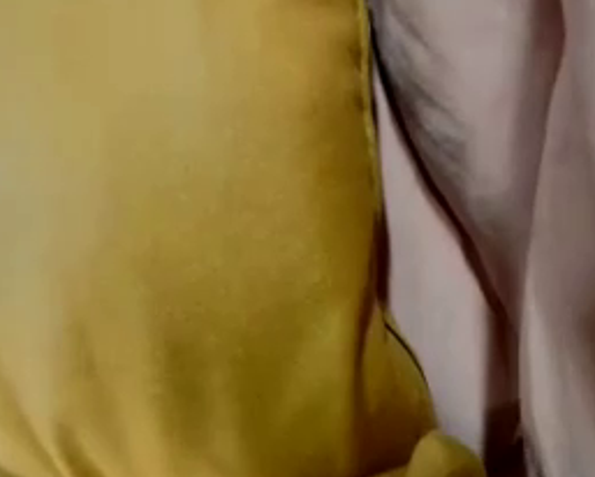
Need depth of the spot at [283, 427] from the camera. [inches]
4.6 inches

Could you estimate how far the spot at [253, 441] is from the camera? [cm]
11.7 centimeters

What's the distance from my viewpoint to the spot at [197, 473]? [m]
0.121 meters

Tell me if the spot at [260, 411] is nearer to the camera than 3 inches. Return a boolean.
false

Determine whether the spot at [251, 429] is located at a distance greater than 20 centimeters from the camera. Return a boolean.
false

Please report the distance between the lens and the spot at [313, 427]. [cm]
11.5 centimeters

